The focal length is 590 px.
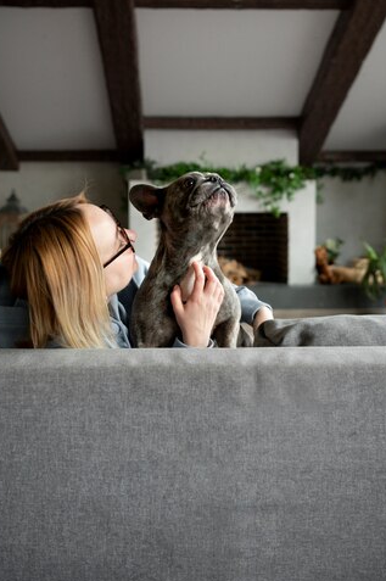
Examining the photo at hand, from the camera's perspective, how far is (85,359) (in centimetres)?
88

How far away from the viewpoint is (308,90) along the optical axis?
5.86m

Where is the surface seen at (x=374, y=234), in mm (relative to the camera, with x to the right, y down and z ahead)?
(2276, -704, 7348)

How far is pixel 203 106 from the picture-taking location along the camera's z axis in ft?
20.1

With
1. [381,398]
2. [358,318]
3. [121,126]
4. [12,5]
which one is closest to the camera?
[381,398]

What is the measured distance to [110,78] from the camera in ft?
17.5

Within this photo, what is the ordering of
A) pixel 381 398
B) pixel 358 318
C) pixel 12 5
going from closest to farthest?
1. pixel 381 398
2. pixel 358 318
3. pixel 12 5

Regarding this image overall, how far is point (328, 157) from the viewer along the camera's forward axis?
694 cm

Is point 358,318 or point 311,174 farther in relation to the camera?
point 311,174

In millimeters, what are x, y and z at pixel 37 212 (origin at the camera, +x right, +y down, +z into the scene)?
(-301, -151, 1135)

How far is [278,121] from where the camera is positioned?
6.31m

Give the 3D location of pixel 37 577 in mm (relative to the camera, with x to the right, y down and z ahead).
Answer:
(-226, 416, 882)

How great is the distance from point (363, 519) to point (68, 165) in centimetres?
675

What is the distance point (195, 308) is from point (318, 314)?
5079mm

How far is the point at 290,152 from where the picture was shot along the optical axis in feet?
21.1

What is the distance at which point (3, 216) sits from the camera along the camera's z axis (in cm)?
680

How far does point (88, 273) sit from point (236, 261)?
6.11 meters

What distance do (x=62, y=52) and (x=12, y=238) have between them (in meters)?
4.76

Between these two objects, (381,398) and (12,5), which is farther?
(12,5)

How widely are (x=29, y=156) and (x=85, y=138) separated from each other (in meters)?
0.78

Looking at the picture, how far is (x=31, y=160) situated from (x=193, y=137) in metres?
2.04

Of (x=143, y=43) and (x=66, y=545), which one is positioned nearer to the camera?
(x=66, y=545)

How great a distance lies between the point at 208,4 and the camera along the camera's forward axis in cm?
461
